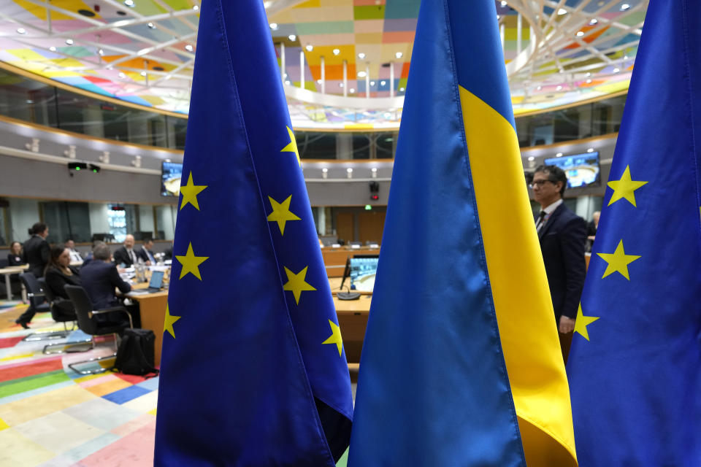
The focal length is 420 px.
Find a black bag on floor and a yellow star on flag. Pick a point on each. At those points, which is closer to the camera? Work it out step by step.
Black bag on floor: at (136, 353), depth: about 398.3 cm
Yellow star on flag: at (618, 261), depth: about 124.0 cm
Compare the depths: 124.0 < 398.3
Closer to the camera: yellow star on flag
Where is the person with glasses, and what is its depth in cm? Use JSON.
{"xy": [561, 247], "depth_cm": 255.5}
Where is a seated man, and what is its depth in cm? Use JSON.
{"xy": [106, 286], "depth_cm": 425.1}
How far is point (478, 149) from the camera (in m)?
1.108
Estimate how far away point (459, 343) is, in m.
1.061
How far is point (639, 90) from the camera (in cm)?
125.5
